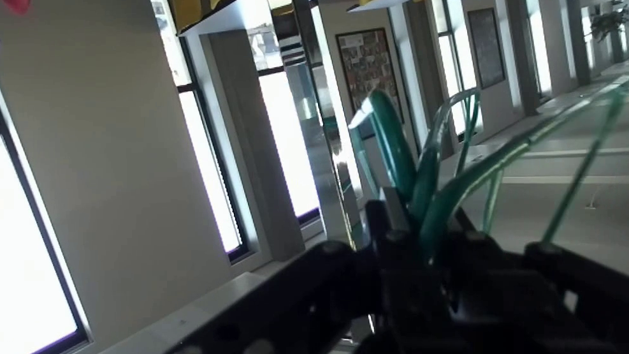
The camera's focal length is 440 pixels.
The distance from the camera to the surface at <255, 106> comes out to 399 centimetres.
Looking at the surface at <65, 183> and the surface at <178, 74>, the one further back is the surface at <178, 74>.
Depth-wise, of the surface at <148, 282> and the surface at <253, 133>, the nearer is the surface at <148, 282>.
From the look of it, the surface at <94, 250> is 320 centimetres from the camera.
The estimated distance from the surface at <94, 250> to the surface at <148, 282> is 49 centimetres.
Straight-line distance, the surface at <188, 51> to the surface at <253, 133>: 91 centimetres.
